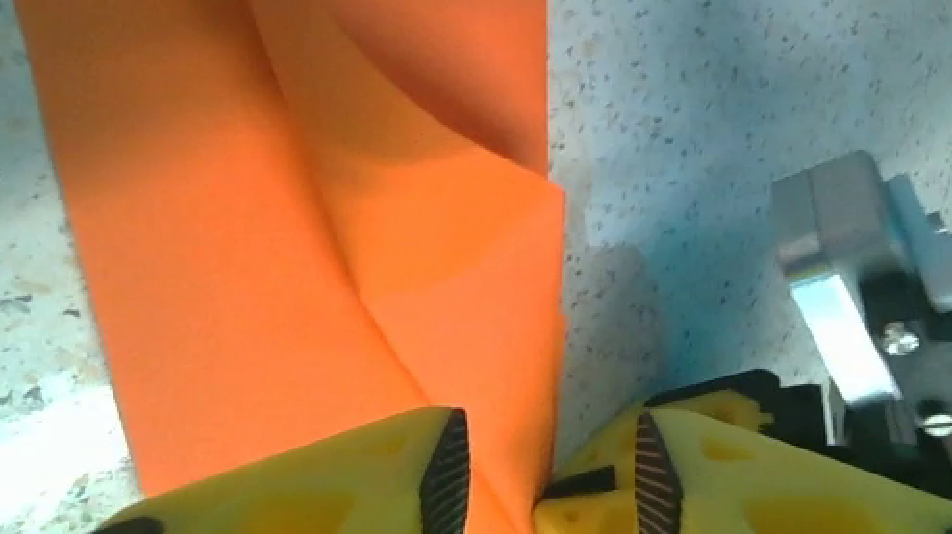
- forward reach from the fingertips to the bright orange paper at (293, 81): 2 in.
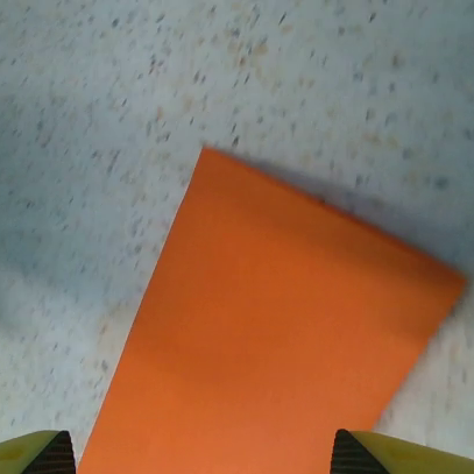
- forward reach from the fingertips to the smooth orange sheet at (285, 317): 2 in.
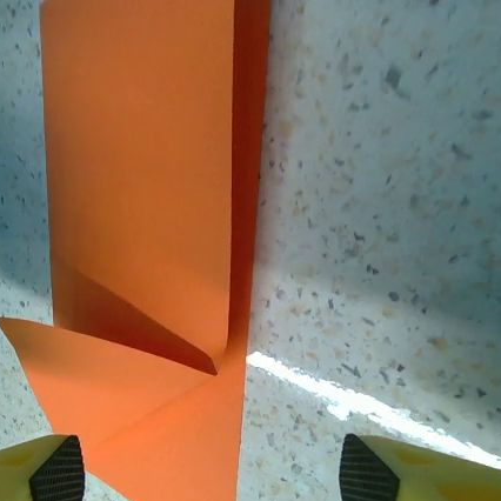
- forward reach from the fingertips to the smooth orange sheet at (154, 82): 3 in.
